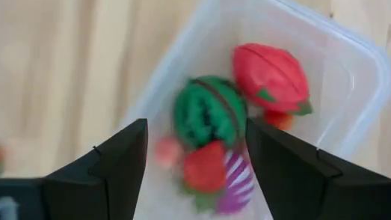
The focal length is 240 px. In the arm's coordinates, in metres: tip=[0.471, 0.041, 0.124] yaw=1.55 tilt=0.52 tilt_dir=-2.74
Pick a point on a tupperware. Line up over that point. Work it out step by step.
Tupperware: pixel (351, 55)
Spot straight below the gripper: (209, 122)
Gap right in the image ≈ 0.122 m
Gap up in the image ≈ 0.058 m
Image right, in the arm's axes = (cos(yaw), sin(yaw)) = (cos(1.55), sin(1.55)) = (0.021, 1.000)
Image up, in the arm's axes = (-sin(yaw), cos(yaw)) = (-1.000, 0.021)
Move = gap right × image right + gap up × image up = 0.122 × (0.021, 1.000) + 0.058 × (-1.000, 0.021) = (-0.055, 0.123) m
New position = tip + move = (0.471, 0.041) + (-0.055, 0.123) = (0.416, 0.164) m
Distance to move = √((-0.055)² + 0.123²) = 0.135 m
Already lined up (within 0.02 m)? 0.135 ≥ 0.02, so no
